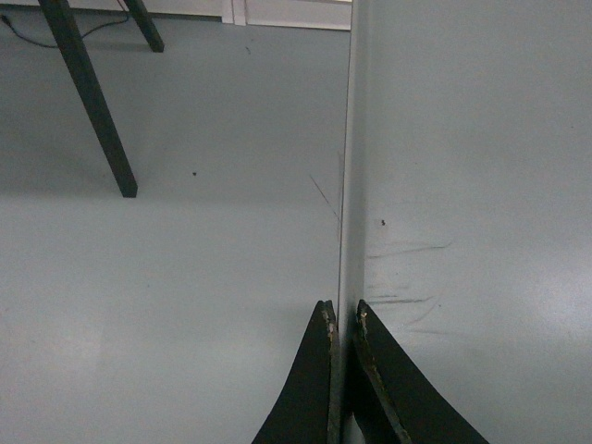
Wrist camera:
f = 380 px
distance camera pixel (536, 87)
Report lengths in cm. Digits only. 13.7
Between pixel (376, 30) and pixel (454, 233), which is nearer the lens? pixel (454, 233)
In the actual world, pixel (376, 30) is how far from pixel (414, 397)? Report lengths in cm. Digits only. 13.0
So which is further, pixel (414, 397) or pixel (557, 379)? pixel (557, 379)
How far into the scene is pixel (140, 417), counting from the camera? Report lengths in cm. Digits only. 79.9
